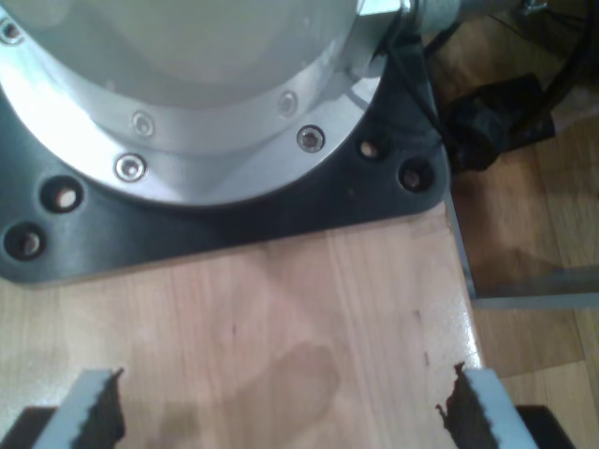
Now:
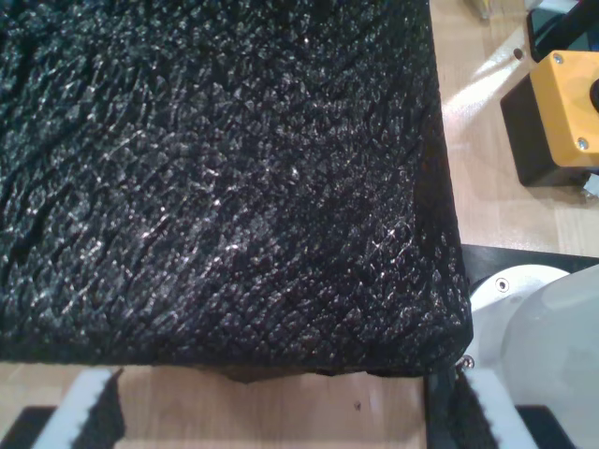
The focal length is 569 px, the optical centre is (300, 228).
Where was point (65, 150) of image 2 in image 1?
out of view
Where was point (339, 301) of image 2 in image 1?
out of view
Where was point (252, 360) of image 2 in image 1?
out of view
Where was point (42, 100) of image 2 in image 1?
out of view
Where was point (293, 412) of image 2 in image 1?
out of view
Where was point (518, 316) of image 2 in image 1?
out of view
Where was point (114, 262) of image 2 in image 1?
out of view
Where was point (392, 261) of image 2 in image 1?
out of view
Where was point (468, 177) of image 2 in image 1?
out of view
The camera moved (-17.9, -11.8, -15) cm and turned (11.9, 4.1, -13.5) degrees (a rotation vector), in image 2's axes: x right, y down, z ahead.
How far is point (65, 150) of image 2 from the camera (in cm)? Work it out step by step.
In image 1: out of view, so can't triangulate
Depth by eye ≈ 22.3 cm
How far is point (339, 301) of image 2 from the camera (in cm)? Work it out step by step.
In image 1: out of view, so can't triangulate
Depth by eye ≈ 22.9 cm
